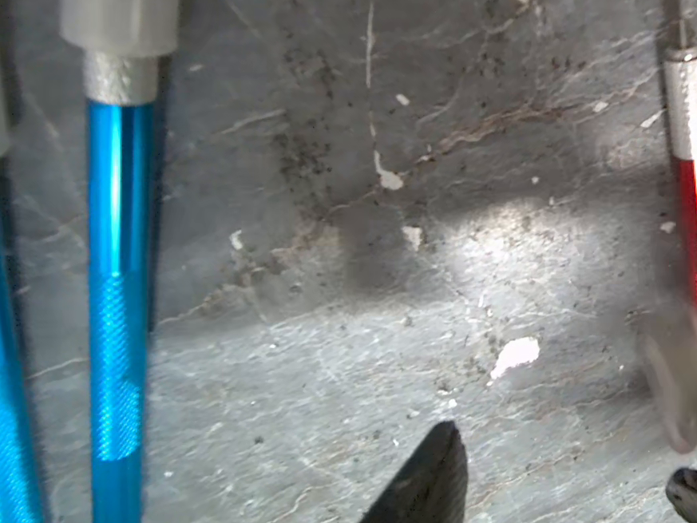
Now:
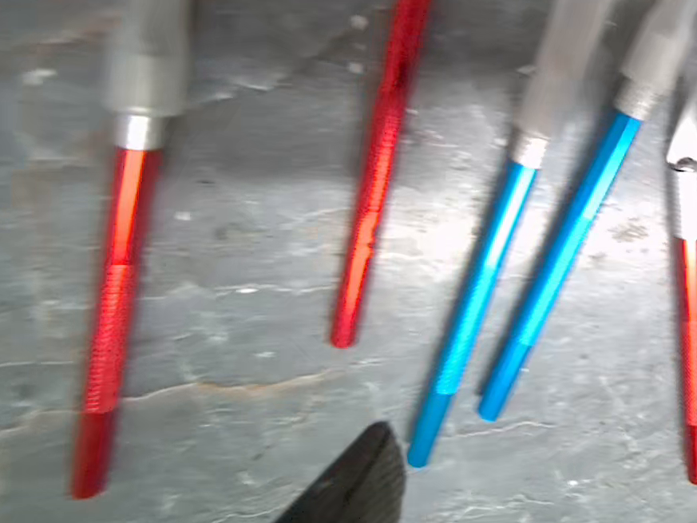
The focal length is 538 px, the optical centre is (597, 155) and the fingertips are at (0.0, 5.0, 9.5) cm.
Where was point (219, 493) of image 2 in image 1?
out of view
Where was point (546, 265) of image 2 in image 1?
[96, 339]
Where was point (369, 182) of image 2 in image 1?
out of view
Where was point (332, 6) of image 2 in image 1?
out of view
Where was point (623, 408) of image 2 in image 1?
[355, 488]
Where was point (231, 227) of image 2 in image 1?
out of view
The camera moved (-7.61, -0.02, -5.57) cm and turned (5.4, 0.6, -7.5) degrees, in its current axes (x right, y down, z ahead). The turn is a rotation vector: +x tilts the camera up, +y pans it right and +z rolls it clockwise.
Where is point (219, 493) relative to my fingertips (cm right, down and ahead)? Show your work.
Match in image 1: out of view, so can't triangulate
Estimated depth ≈ 15.1 cm
Right of the camera ≈ -10.6 cm
Down from the camera ≈ 8.9 cm
Offset = (right, down, depth) - fingertips = (-10.6, 8.9, 15.1) - (0.0, 5.0, 9.5) = (-10.6, 3.9, 5.6) cm
If I closed now, would that point be between the fingertips? no
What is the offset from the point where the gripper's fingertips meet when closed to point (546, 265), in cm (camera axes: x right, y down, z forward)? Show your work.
Match in image 1: (96, 339)
Lens distortion: small
Without the rotation = (96, 339) rotated by (-5.4, -0.6, 7.5) degrees = (45, 328)
Parallax in x = 45 - 546 = -501 px
Pixels from centre = 45 - 597 = -552 px
Depth = (focal length × move right - pixels from centre × move ahead) / parallax = (538 × (-7.61) - (-552) × (-5.57)) / (-501) = (-4094.18 - 3074.64) / (-501) = -7168.82 / (-501) = 14.3 cm
Right of the camera ≈ -1.4 cm
Down from the camera ≈ 2.7 cm
Offset = (right, down, depth) - fingertips = (-1.4, 2.7, 14.3) - (0.0, 5.0, 9.5) = (-1.4, -2.3, 4.8) cm
If I closed now, would that point be between the fingertips? no
